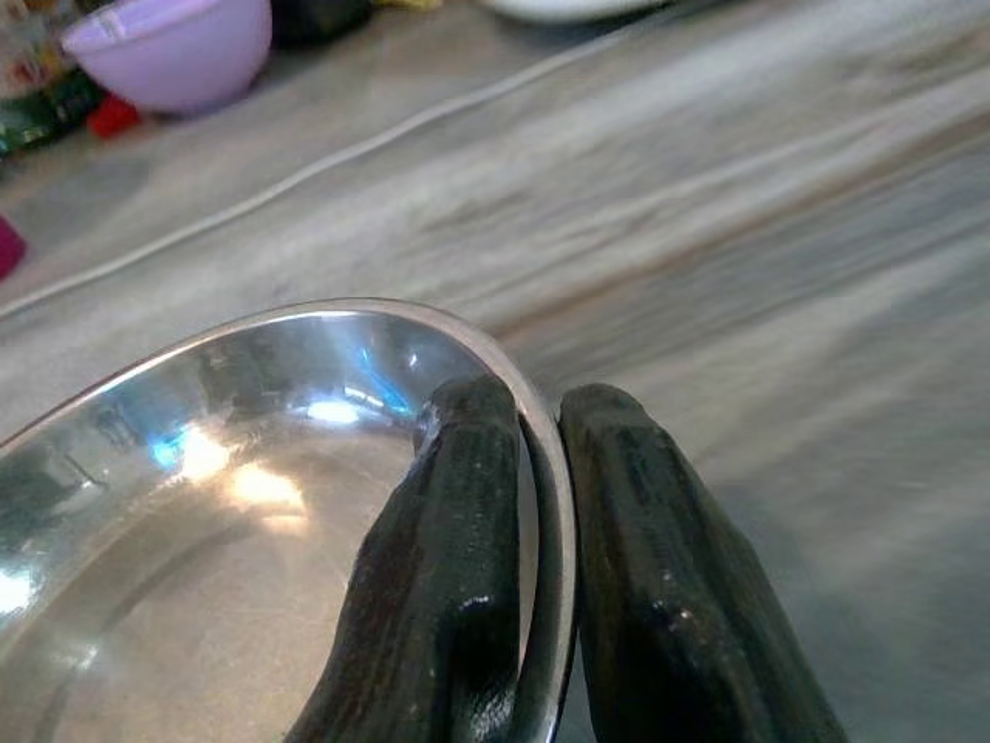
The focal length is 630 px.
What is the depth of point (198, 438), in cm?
16.8
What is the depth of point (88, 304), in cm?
28.0
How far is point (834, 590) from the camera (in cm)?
11.3
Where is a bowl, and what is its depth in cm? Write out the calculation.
Position in the image: (166, 54)
Endpoints: (73, 57), (266, 57)
Apparent span = 266 - 73 = 193 px
Actual span: about 11.6 cm
Depth = focal length * actual span / apparent span = 630 * 11.6 / 193 = 37.9 cm
